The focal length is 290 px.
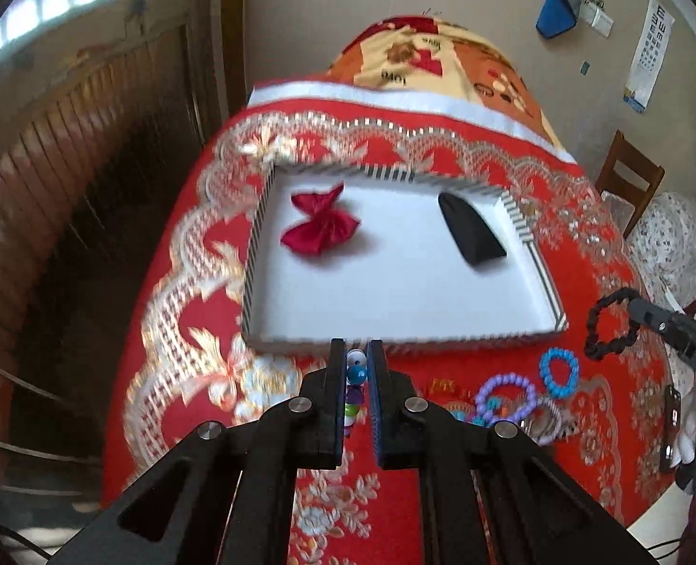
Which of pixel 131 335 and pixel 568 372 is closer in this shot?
pixel 131 335

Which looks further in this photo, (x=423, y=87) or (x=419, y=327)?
(x=423, y=87)

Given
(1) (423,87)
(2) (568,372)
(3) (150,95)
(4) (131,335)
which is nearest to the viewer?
(4) (131,335)

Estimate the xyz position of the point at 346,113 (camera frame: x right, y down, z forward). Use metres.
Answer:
(-0.004, -0.272, 0.416)

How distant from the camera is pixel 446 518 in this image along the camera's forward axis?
3.7cm

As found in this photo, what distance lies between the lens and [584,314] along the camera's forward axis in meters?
0.310

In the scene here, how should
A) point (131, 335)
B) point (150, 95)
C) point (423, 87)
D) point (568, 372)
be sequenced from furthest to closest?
point (423, 87) > point (150, 95) > point (568, 372) > point (131, 335)

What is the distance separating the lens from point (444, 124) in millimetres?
430

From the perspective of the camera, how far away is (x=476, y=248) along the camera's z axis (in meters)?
0.304

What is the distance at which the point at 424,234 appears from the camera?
33.8 cm

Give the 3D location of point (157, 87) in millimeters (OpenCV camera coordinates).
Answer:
(-338, -341, 346)

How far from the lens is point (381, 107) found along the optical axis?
0.429 m

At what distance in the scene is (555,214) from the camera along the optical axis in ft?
1.378

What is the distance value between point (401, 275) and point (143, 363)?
275 millimetres

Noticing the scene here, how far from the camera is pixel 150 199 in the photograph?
0.421 meters

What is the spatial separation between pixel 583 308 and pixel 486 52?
2.194 ft

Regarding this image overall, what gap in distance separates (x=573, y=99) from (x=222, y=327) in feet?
3.706

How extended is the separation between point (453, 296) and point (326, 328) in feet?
0.452

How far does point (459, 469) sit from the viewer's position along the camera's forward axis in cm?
4.8

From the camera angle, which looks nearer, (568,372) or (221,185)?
(568,372)

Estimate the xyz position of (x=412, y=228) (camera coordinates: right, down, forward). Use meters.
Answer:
(0.078, -0.065, 0.341)

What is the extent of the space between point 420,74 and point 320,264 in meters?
0.447

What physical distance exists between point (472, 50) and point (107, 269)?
900 mm
